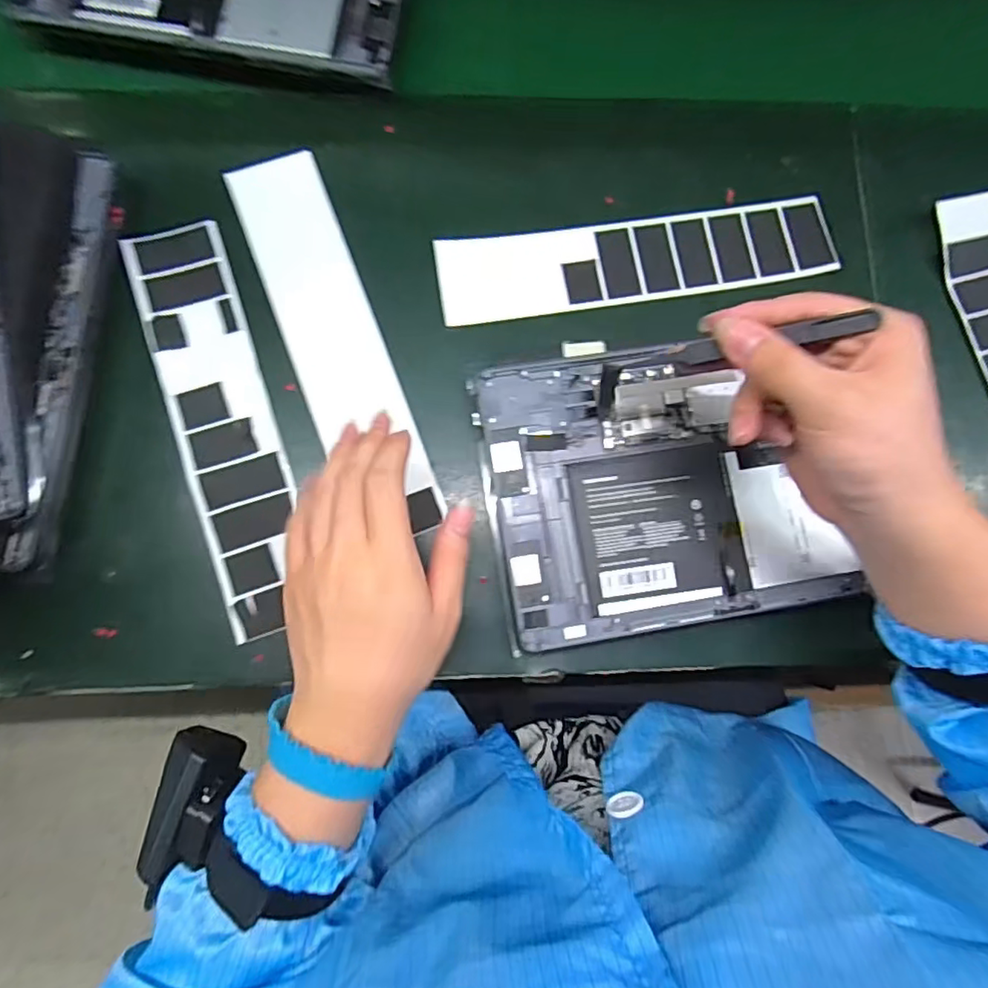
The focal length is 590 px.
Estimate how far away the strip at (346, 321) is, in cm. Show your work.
Edges: (278, 159), (418, 532)
Actual size ≈ 25.7 cm
Apparent size = sqrt((418 - 278)^2 + (532 - 159)^2) = 398 px
Distance from the camera = focal length * actual size / apparent size = 590 * 25.7 / 398 = 38.1 cm
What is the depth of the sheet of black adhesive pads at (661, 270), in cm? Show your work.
Edges: (437, 286), (832, 239)
Actual size ≈ 27.0 cm
Apparent size = sqrt((832 - 437)^2 + (286 - 239)^2) = 398 px
Distance from the camera = focal length * actual size / apparent size = 590 * 27.0 / 398 = 40.0 cm
